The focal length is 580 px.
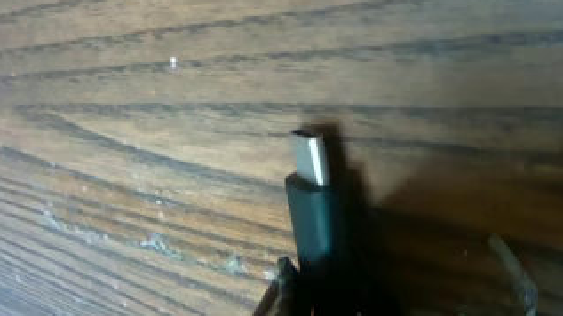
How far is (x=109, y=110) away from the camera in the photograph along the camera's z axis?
12.2 cm

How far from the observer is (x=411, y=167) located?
8.1 cm

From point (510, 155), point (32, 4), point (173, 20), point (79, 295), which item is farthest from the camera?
point (79, 295)

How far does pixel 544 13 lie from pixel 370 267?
0.163 feet

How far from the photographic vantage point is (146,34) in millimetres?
103

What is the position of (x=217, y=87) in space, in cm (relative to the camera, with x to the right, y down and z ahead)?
(-1.0, -1.2, 9.8)

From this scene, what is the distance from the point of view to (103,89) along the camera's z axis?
0.119 meters

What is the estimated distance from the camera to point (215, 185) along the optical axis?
11.1 cm

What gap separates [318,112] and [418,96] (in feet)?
0.057

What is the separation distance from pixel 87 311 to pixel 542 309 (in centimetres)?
13.7

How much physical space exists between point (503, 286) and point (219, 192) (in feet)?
0.177

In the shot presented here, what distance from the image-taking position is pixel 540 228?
7.2 cm

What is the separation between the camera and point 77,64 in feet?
0.397

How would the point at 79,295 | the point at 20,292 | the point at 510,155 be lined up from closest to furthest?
the point at 510,155 < the point at 79,295 < the point at 20,292

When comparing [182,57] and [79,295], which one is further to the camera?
[79,295]

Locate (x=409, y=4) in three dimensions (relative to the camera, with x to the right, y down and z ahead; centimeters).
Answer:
(1.6, -1.9, 6.9)

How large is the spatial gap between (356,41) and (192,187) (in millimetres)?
52

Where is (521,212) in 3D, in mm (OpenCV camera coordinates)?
(31, 7, 73)

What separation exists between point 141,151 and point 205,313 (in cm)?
4.1

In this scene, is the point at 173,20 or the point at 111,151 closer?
the point at 173,20

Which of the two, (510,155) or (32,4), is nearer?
(510,155)

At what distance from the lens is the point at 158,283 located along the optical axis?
143 mm

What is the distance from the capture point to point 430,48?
0.229 ft
